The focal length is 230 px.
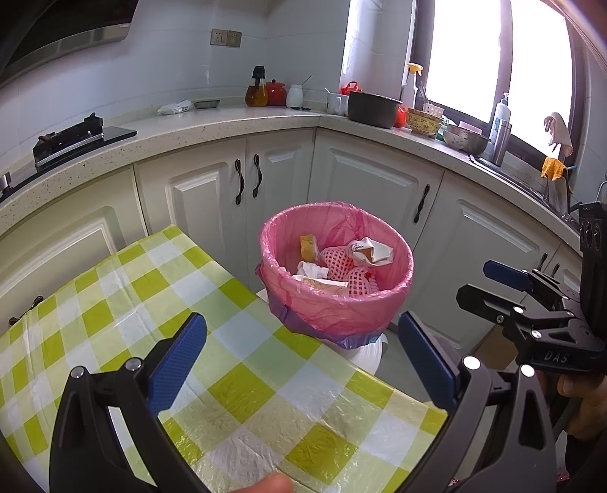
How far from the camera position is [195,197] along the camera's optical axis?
0.505 meters

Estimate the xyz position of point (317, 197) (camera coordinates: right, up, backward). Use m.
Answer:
(0.058, 0.199, -0.878)

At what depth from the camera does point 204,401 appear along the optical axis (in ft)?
0.671

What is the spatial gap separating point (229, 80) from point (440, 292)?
4.312 feet

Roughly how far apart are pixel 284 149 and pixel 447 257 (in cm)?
61.9

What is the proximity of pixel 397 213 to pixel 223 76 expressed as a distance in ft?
3.314

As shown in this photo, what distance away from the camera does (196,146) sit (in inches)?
17.25

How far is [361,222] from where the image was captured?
1.432ft

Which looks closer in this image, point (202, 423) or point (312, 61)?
point (202, 423)

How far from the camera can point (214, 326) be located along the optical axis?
28.8 centimetres

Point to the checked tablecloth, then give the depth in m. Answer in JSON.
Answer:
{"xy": [125, 303], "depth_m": 0.281}

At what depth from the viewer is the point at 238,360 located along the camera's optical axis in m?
0.255

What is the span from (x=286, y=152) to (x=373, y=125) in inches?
11.54

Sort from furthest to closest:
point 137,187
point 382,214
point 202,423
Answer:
point 382,214
point 137,187
point 202,423

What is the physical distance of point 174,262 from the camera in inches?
14.55

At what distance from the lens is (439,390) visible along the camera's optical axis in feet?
0.219

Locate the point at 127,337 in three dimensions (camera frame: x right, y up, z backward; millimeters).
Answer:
(-242, -121, -241)

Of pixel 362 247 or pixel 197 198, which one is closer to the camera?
pixel 362 247
